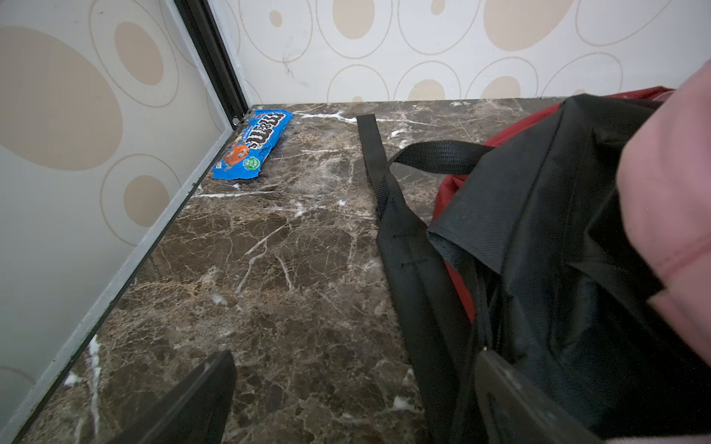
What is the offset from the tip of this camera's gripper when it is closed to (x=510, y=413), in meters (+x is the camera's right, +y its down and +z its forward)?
(0.047, 0.003, -0.021)

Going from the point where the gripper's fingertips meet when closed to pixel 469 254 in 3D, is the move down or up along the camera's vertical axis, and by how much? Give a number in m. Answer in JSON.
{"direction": "up", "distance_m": 0.033}

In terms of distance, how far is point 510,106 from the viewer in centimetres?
34.1

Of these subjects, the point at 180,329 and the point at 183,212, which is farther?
the point at 183,212

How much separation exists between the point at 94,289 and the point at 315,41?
390 millimetres

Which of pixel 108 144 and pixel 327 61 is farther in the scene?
pixel 327 61

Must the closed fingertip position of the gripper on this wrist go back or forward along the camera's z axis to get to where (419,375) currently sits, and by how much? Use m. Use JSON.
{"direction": "forward", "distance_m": 0.058}

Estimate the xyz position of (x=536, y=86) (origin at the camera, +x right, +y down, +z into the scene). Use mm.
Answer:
(282, -194, 381)

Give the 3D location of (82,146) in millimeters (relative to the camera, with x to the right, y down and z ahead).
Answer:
(-257, -67, 236)

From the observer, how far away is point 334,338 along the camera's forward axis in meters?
0.174

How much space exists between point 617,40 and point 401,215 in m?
0.401

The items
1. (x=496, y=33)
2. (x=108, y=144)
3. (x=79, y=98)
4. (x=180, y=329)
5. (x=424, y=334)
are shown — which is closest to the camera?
(x=424, y=334)

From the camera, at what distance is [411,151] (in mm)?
207

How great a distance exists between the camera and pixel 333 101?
424 mm

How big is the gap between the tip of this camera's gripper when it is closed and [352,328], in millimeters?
84

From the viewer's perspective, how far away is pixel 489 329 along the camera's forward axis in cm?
11.8

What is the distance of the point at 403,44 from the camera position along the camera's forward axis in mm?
361

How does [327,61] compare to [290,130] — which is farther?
[327,61]

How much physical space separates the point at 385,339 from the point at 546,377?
0.089m

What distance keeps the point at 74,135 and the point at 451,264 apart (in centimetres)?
34.1

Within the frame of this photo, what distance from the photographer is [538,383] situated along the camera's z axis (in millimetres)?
107

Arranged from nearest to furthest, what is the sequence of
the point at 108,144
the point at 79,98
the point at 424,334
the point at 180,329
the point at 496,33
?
the point at 424,334
the point at 180,329
the point at 79,98
the point at 108,144
the point at 496,33

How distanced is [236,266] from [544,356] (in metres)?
0.217

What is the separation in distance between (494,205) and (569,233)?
43mm

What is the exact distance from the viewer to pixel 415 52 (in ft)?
1.204

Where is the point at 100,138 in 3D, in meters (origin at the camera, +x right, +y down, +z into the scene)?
(-0.254, -0.078, 0.249)

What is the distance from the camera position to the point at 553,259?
0.134 metres
